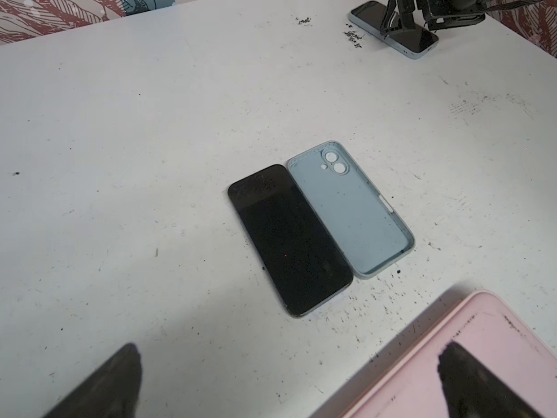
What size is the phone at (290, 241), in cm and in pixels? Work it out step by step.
True size ≈ 14.6 cm
Endpoints: (252, 174), (325, 300)
Size in pixels = √((325 - 252)² + (300 - 174)²) = 146 px
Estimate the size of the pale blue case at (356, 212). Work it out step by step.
True size ≈ 15.2 cm
Endpoints: (315, 147), (389, 264)
Size in pixels = √((389 - 315)² + (264 - 147)²) = 138 px
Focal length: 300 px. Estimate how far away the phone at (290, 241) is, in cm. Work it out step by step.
Depth = focal length · true size / size in pixels = 300 · 14.6 / 146 = 30.0 cm
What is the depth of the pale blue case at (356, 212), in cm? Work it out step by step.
Depth = focal length · true size / size in pixels = 300 · 15.2 / 138 = 33.0 cm
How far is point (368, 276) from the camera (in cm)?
28.7
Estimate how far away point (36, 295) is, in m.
0.27
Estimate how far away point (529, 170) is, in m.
0.37
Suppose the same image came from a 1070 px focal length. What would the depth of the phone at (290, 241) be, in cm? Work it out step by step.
Depth = focal length · true size / size in pixels = 1070 · 14.6 / 146 = 107.0 cm
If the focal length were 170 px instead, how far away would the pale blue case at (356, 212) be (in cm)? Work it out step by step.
Depth = focal length · true size / size in pixels = 170 · 15.2 / 138 = 18.7 cm
